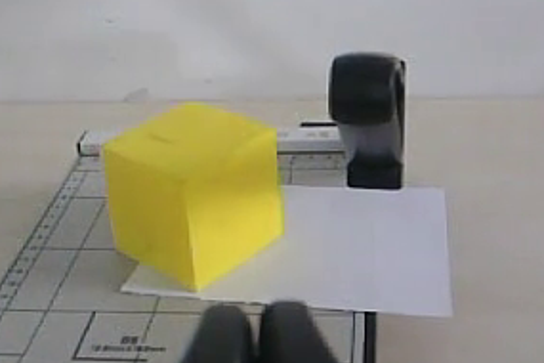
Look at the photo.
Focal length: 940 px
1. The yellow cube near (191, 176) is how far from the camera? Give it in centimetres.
Looks like 41.0 cm.
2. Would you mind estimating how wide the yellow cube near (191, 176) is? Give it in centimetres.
Around 8.4 cm, I'd say.
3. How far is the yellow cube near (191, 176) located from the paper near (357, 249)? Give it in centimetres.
Roughly 9.4 cm.
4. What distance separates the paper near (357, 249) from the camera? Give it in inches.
I'd estimate 17.7 in.
